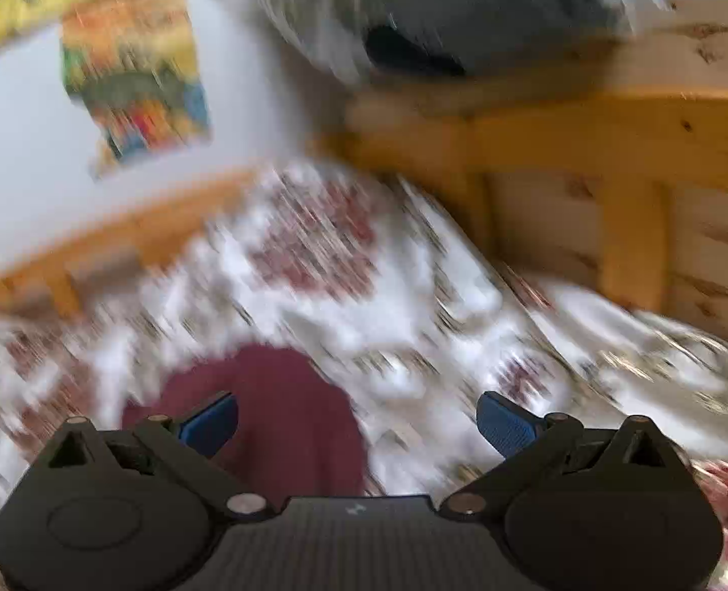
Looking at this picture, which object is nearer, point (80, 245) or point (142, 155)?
point (80, 245)

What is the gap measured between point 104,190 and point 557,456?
737 millimetres

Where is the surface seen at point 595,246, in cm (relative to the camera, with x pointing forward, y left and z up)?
(25.5, -18.3, 4.0)

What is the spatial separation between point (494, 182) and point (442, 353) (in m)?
0.18

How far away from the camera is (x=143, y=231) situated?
0.53 meters

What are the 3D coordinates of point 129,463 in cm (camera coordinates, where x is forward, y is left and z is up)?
(6.9, 5.5, -3.9)

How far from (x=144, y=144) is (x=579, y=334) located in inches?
27.60

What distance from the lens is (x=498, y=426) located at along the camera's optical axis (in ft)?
0.36

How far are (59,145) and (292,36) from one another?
474 mm

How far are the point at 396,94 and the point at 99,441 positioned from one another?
0.45 meters

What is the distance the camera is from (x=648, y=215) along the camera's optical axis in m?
0.18

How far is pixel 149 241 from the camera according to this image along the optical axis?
54.1 cm

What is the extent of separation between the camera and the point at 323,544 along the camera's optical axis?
0.05m

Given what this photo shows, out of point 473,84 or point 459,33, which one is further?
point 473,84

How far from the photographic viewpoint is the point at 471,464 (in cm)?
14.9

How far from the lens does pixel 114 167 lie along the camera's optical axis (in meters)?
0.54

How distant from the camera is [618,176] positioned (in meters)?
0.19

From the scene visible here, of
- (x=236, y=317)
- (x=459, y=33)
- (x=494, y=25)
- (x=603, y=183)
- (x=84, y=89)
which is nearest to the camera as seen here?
(x=494, y=25)

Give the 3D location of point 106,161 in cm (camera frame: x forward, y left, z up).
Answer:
(53.3, 46.6, 24.8)

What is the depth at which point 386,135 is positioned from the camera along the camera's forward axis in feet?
1.53

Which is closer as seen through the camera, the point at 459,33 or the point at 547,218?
the point at 459,33

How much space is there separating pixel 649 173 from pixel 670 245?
5.0cm

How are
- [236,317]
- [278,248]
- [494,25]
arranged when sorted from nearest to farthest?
[494,25]
[236,317]
[278,248]
